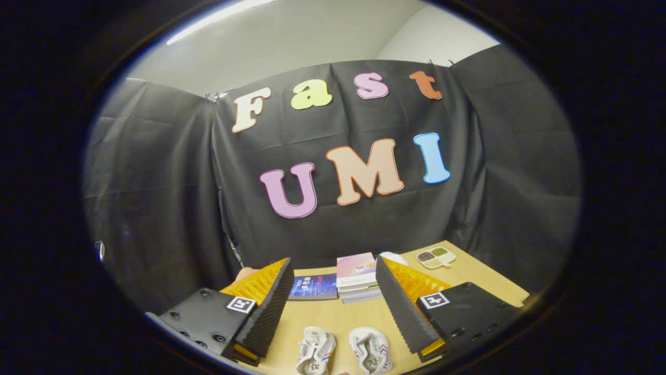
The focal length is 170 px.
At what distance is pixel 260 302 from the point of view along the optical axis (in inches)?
2.82

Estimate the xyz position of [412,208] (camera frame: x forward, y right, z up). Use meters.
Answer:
(0.804, 0.385, -0.081)

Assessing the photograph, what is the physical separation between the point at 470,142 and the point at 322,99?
0.880 metres

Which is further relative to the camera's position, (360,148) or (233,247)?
(233,247)

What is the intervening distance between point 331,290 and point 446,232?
0.698 metres

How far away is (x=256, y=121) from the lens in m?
0.820

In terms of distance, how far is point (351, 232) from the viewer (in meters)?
0.840

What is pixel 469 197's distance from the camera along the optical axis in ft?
2.460

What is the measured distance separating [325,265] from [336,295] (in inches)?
14.46

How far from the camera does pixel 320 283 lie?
0.586 meters

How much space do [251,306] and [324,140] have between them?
834 mm

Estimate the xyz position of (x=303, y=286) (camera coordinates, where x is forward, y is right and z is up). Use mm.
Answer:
(578, -132, -419)

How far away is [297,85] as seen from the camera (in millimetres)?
789

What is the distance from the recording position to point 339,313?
0.429m

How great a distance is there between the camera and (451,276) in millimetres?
459

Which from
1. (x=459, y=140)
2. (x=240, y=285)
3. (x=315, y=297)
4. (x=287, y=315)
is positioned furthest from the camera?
(x=459, y=140)

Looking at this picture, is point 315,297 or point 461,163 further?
point 461,163

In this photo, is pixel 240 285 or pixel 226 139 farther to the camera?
pixel 226 139

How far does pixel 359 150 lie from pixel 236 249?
98.9 cm

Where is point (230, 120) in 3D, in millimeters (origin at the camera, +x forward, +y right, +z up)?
(832, -671, 533)

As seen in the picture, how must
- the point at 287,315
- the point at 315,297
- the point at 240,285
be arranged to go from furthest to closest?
the point at 315,297, the point at 287,315, the point at 240,285

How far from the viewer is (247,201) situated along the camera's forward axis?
2.854 feet

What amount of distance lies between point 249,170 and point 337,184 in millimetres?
498
